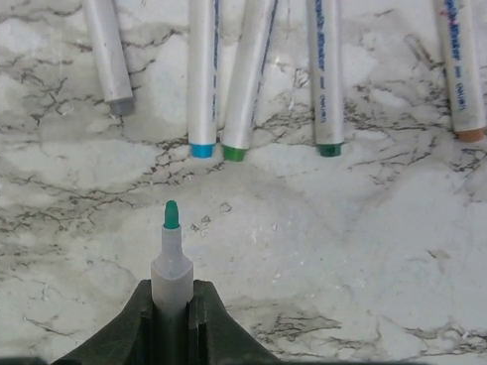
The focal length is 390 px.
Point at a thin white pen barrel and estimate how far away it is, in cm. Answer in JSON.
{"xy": [251, 47], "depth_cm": 17.0}
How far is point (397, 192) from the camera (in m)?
0.204
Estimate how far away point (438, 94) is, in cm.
18.7
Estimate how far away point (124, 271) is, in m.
0.216
